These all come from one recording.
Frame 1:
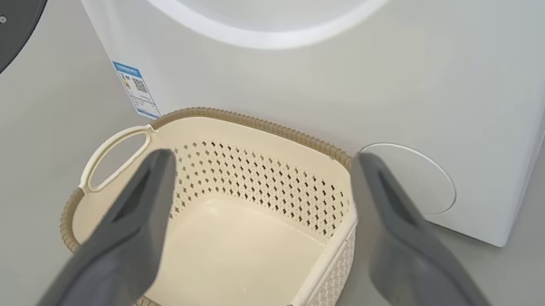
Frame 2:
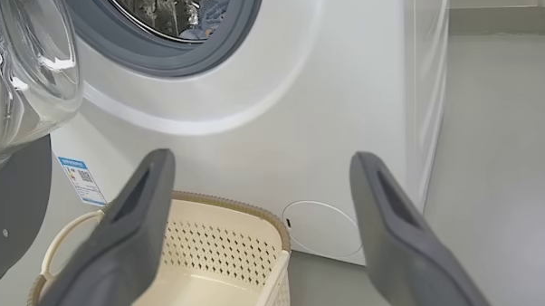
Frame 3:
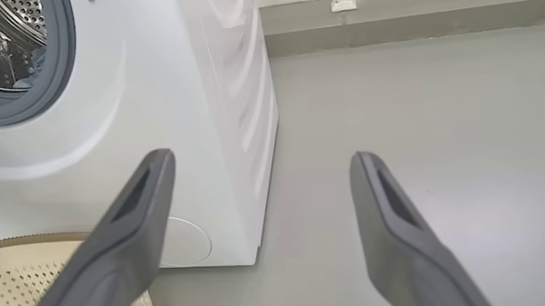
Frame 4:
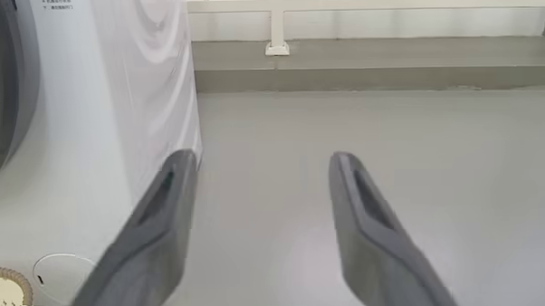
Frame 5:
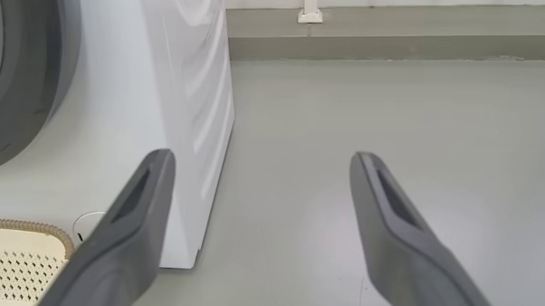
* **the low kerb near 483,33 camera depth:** 1.127 m
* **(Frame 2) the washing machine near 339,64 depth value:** 0.405 m
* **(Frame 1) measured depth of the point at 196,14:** 0.480 m
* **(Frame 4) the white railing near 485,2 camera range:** 1.136 m
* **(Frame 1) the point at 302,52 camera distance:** 0.412 m
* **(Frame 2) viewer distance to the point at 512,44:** 0.999 m
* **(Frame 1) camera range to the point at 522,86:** 0.319 m
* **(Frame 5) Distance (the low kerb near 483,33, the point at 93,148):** 1.018 m
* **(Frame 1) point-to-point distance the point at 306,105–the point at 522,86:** 0.203 m
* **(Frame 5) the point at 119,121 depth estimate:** 0.473 m
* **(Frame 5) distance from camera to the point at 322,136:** 0.912 m
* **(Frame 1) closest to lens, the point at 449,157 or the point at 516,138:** the point at 516,138
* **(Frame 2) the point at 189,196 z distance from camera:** 0.583 m
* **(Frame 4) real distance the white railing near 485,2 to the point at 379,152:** 0.536 m
